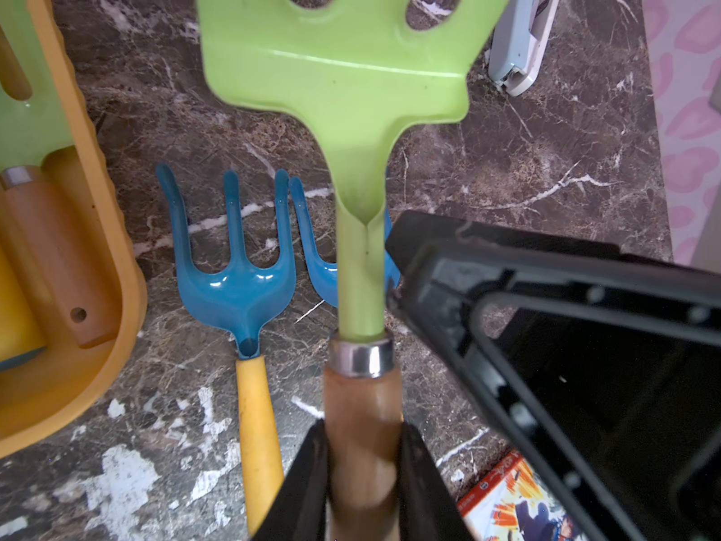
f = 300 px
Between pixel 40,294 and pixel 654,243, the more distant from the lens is pixel 654,243.
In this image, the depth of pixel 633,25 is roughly thirty-nine centimetres.
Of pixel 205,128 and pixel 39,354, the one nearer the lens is pixel 39,354.
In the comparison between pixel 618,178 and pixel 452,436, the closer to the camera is pixel 452,436.
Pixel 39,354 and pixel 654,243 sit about sixty-one centimetres from each other.
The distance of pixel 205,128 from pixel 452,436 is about twenty-nine centimetres.
